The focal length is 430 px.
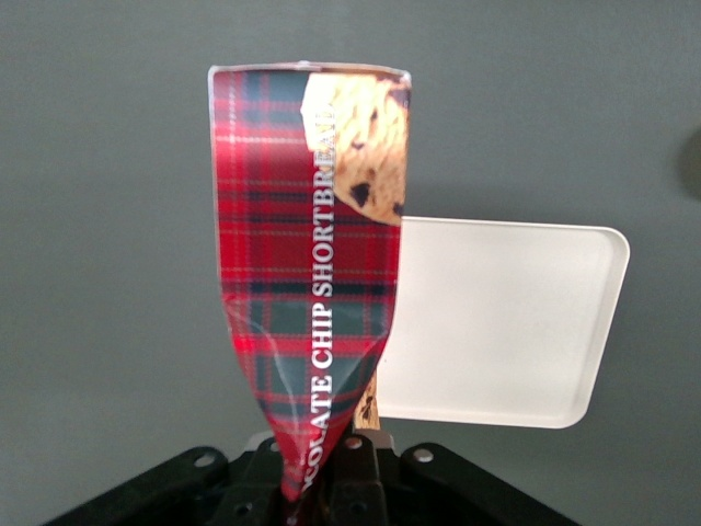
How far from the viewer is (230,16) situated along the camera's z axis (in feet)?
1.368

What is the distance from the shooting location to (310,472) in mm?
102

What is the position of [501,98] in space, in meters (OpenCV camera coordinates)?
(0.148, -0.172, 0.425)

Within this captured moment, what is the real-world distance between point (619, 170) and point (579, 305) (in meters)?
0.155

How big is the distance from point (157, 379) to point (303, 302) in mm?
560

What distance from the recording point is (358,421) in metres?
0.162

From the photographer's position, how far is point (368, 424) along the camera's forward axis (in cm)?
17.4

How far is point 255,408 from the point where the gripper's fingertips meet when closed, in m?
0.455

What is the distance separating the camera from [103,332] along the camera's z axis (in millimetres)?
553

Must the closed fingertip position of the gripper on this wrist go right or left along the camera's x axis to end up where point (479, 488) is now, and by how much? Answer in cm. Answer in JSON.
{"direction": "right", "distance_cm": 4.0}

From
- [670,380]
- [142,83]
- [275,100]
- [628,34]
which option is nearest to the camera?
[275,100]

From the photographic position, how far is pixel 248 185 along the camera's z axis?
8.9cm

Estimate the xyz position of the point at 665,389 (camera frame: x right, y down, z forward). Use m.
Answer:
(0.388, 0.150, 0.526)

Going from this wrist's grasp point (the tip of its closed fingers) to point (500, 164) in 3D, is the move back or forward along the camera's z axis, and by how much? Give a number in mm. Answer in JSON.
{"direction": "forward", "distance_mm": 284}

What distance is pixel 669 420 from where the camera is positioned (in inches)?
21.30

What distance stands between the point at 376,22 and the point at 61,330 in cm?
53.7

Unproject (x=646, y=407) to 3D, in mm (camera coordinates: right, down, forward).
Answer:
(372, 176, 536)

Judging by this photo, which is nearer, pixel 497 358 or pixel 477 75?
pixel 477 75

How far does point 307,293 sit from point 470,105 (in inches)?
15.64

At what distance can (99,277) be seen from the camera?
1.724 feet

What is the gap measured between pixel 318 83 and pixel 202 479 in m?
0.094

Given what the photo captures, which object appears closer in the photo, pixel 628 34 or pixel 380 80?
pixel 380 80

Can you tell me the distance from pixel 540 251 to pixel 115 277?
1.668 feet

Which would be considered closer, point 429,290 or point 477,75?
point 477,75

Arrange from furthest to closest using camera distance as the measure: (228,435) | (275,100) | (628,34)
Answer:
1. (228,435)
2. (628,34)
3. (275,100)

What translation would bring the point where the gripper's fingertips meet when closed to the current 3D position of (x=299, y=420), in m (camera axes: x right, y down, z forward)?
(0.000, -0.017, -0.066)

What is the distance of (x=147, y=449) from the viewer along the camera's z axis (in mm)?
619
